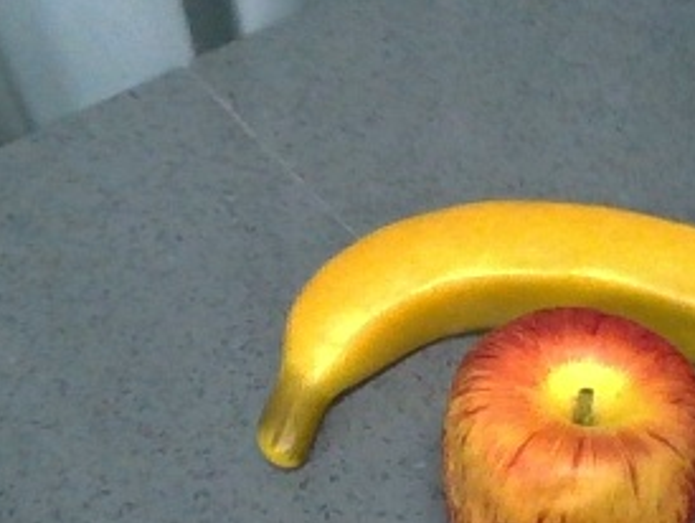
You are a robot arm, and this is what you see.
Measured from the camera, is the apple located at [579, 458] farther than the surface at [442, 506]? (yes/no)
no

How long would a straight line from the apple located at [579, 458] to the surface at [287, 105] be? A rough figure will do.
26 centimetres

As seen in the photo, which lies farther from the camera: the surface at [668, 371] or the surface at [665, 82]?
the surface at [665, 82]

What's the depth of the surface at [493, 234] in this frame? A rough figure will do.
32 centimetres

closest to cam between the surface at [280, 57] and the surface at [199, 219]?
the surface at [199, 219]

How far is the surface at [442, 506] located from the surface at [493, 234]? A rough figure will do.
9 centimetres

